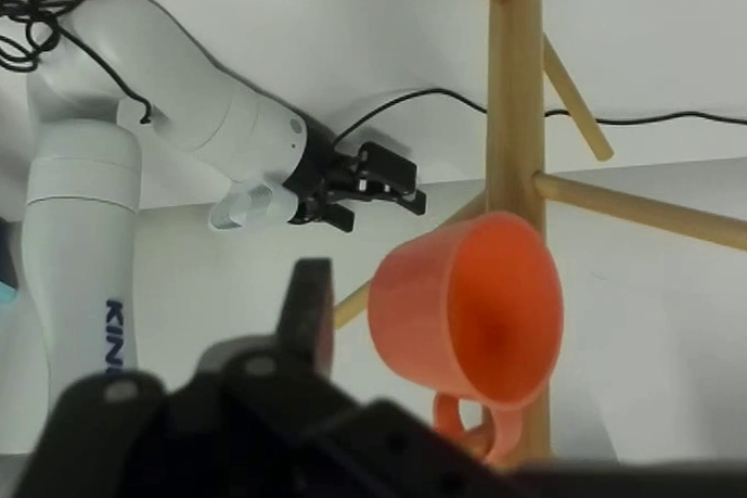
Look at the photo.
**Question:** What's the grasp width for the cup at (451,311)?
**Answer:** approx. 2.4 in

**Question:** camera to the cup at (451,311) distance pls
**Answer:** approx. 9.3 in

